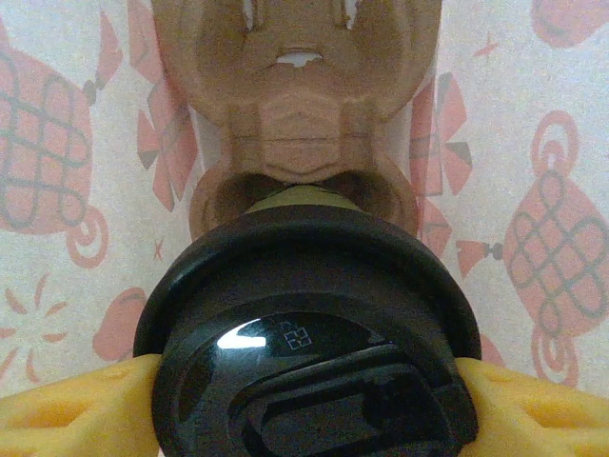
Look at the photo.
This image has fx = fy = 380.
- The point at (376, 427) to the point at (468, 363), how far? (in mm)
- About 26 mm.
- How much farther into the scene does the point at (237, 73) lie than the point at (291, 213)? (in mm)
- About 76 mm.
- Estimate how far from the lens the point at (428, 29) is. (in mm)
- About 149 mm.
- How far is the point at (376, 427) from me, looking through this camera? (in mm)
- About 78 mm.
- Does the point at (250, 327) appear closer to the camera than the point at (329, 146) in this picture? Write 1 for yes and 0 for no.
- 1
- Compute the depth of the point at (468, 363) in camera coordinates. (in mm)
- About 84 mm.
